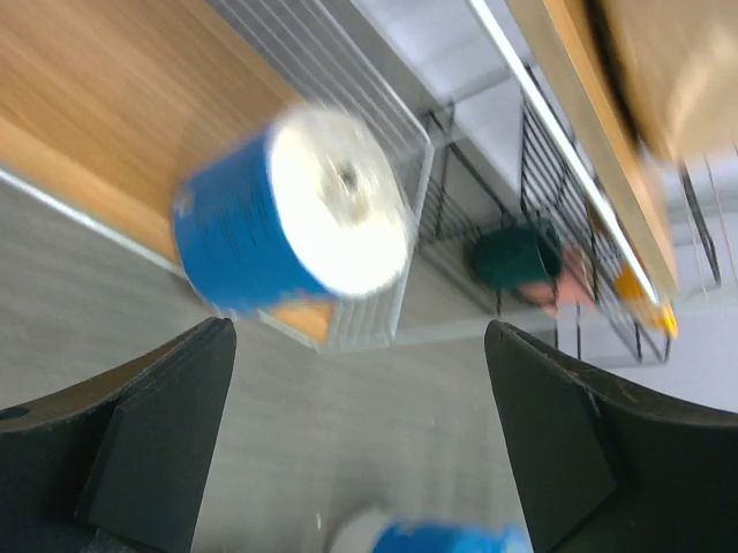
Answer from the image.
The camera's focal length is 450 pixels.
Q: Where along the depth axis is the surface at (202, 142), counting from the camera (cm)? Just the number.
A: 30.8
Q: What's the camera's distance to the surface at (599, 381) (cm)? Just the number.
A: 9.4
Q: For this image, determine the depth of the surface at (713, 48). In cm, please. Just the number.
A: 14.8
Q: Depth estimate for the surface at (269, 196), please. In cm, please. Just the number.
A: 21.8
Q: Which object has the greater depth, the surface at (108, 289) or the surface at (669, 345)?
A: surface at (669, 345)
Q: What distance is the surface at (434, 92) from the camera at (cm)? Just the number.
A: 60.4
